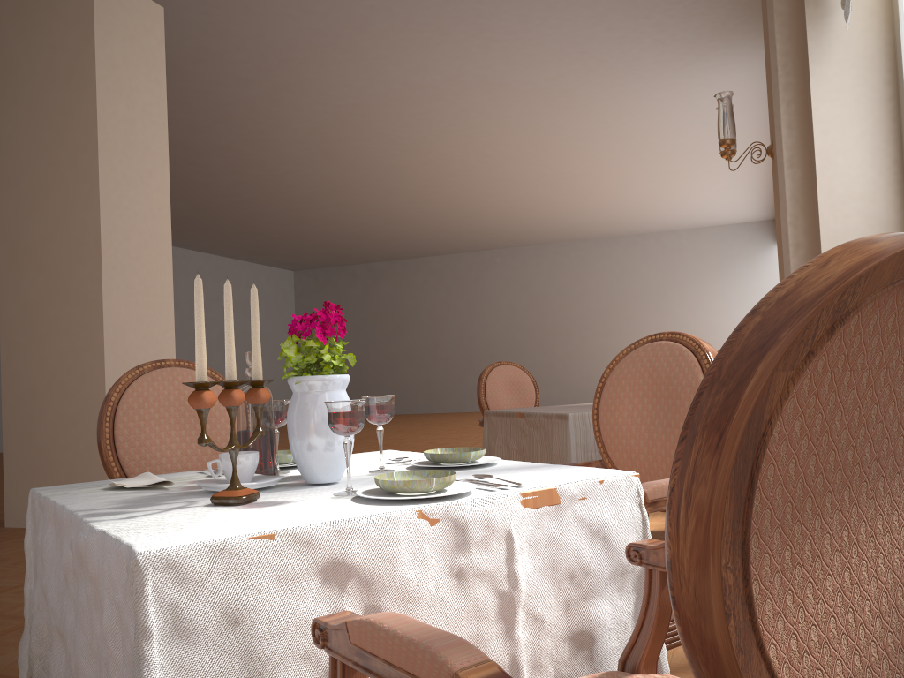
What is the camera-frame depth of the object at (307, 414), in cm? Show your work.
Opposite edges: (315, 309), (335, 482)
Real size parallel to the image plane ≈ 28.7 cm
Size in pixels = √((335 - 315)² + (482 - 309)²) = 174 px
Focal length ≈ 780 px
Distance from the camera = focal length · real size / size in pixels = 780 · 28.7 / 174 = 128.7 cm
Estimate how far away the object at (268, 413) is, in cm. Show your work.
Opposite edges: (249, 351), (262, 474)
Real size parallel to the image plane ≈ 21.5 cm
Size in pixels = √((262 - 249)² + (474 - 351)²) = 124 px
Distance from the camera = focal length · real size / size in pixels = 780 · 21.5 / 124 = 135.2 cm
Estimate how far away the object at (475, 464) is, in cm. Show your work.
Opposite edges: (410, 465), (500, 459)
Real size parallel to the image plane ≈ 16.8 cm
Size in pixels = √((500 - 410)² + (465 - 459)²) = 90 px
Distance from the camera = focal length · real size / size in pixels = 780 · 16.8 / 90 = 145.6 cm
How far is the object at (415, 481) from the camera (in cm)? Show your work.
Opposite edges: (374, 480), (455, 480)
Real size parallel to the image plane ≈ 11.4 cm
Size in pixels = 455 - 374 = 81 px
Distance from the camera = focal length · real size / size in pixels = 780 · 11.4 / 81 = 109.8 cm
